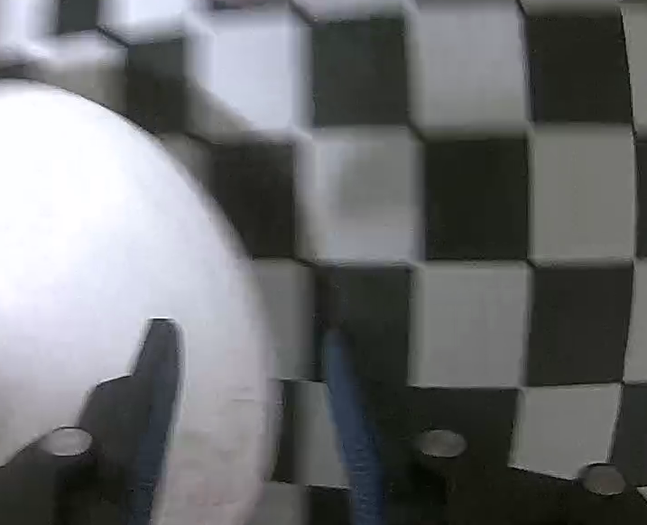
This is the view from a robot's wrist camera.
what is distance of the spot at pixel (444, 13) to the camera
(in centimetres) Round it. approx. 18 cm
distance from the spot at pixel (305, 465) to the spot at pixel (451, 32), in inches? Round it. approx. 7 in
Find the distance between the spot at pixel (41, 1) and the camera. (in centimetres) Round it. approx. 21 cm
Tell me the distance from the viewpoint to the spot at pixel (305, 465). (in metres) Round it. approx. 0.21 m
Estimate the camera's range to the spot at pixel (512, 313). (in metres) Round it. approx. 0.19 m
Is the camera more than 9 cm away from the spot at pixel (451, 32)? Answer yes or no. yes
